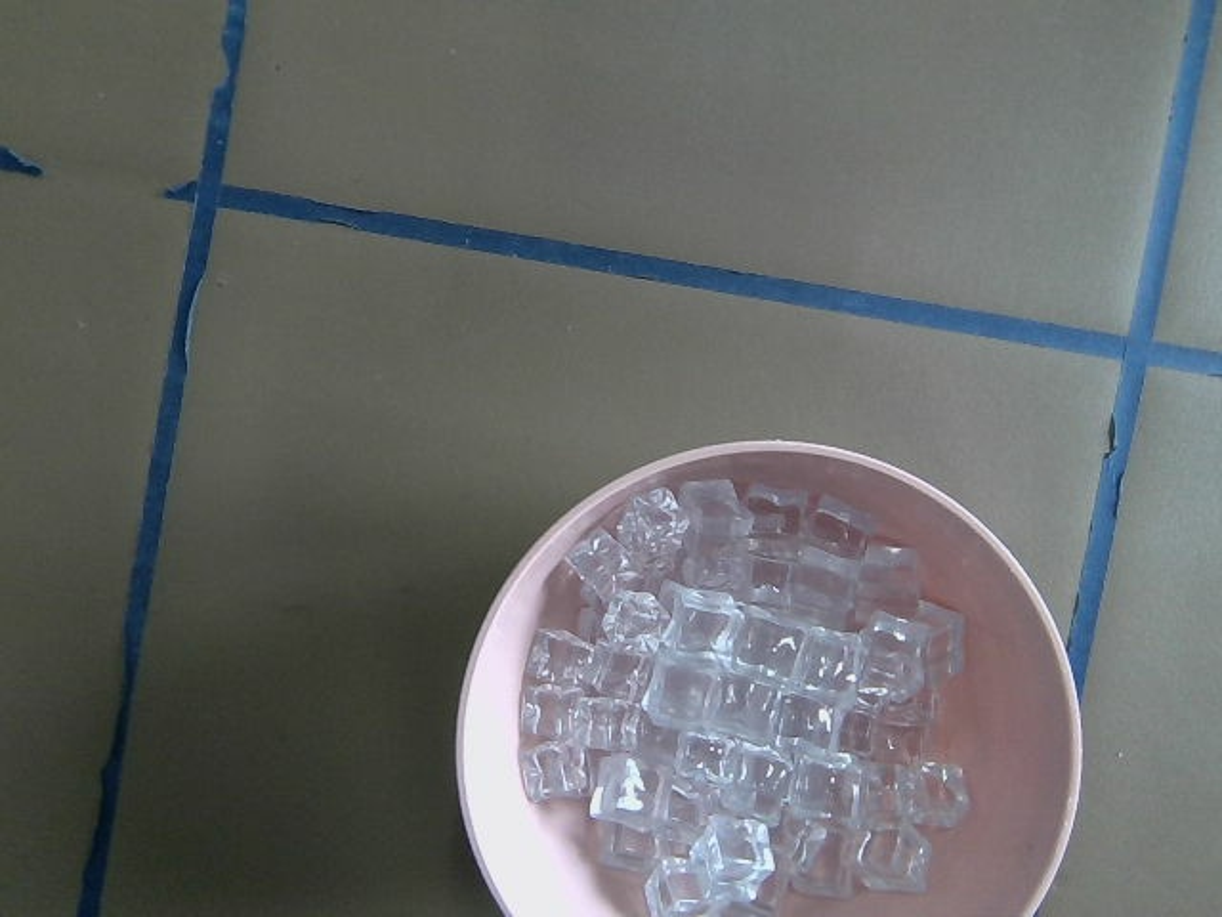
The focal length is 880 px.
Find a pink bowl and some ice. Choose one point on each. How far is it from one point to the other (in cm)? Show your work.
Pink bowl: at (1012, 726), depth ~ 31.2 cm
Ice: at (892, 854), depth ~ 33.0 cm
Difference in the image plane ~ 6.5 cm
Depth difference = 33.0 - 31.2 = 1.8 cm
Straight-line distance = sqrt(difference in the image plane**2 + depth difference**2) = sqrt(6.5**2 + 1.8**2) = 6.7 cm
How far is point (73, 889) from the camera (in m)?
0.392
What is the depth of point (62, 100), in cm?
38.3
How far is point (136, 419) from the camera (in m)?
0.386
